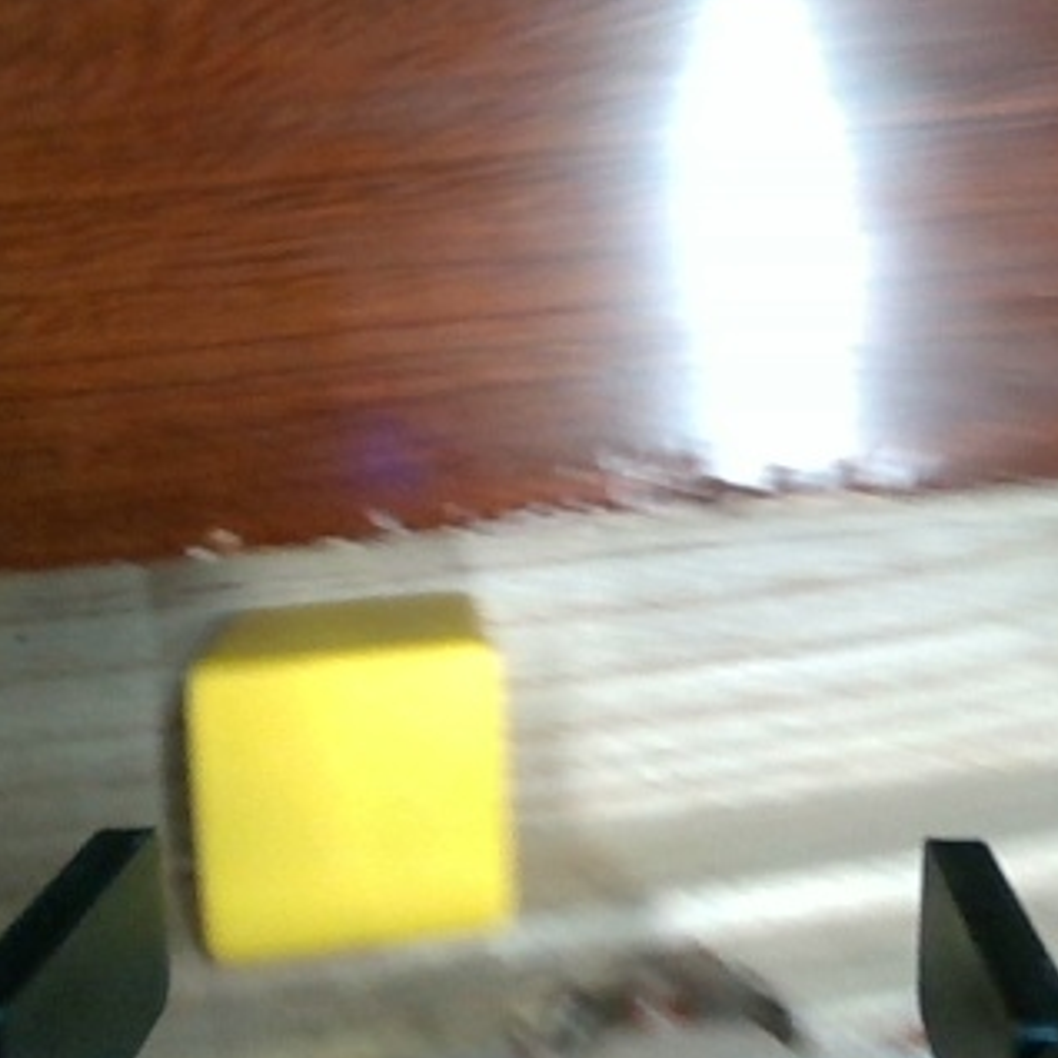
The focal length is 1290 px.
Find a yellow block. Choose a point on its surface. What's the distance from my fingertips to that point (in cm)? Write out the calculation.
Where the fingertips would meet: at (555, 869), depth: about 16.4 cm
Yellow block: at (347, 726), depth: about 20.6 cm
Ahead = object depth - fingertip depth = 20.6 - 16.4 = 4.2 cm
Right of the fingertips: about -3.6 cm
Down from the fingertips: about -0.8 cm
Total distance = sqrt(ahead^2 + right^2 + down^2) = sqrt(4.2^2 + (-3.6)^2 + (-0.8)^2) = 5.6 cm
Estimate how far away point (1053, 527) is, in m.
0.278
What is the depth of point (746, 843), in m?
0.247
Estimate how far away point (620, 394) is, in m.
0.175
